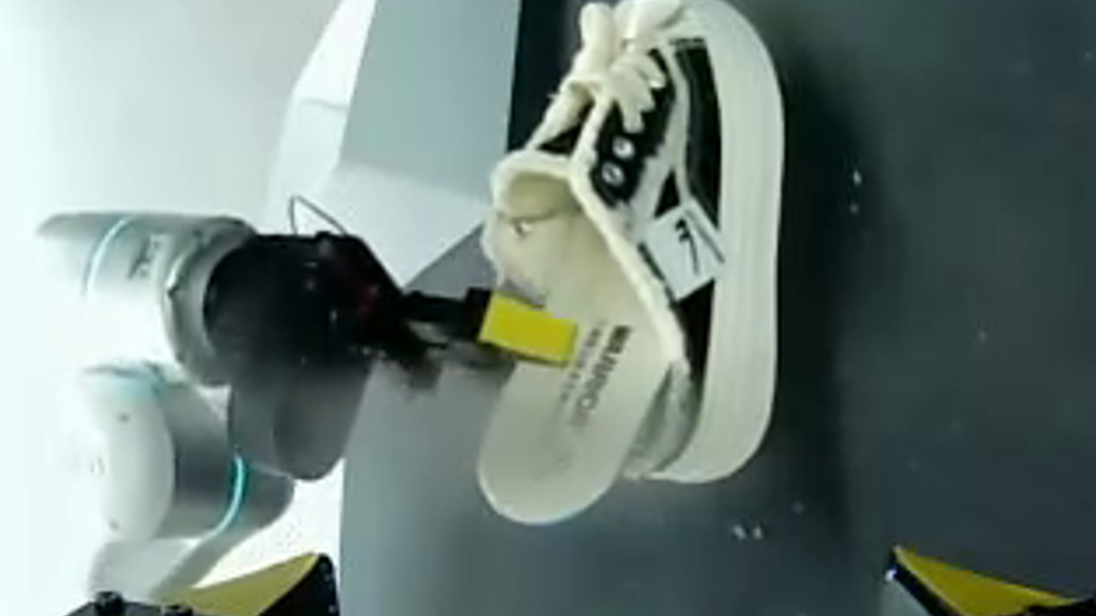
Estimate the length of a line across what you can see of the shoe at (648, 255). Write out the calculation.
Actual size ≈ 13.5 cm
Opposite edges: (488, 253), (775, 258)
Size in the image = √((775 - 488)² + (258 - 253)²) = 287 px
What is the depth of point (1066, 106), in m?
0.226
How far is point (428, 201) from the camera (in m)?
0.579
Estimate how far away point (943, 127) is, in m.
0.271
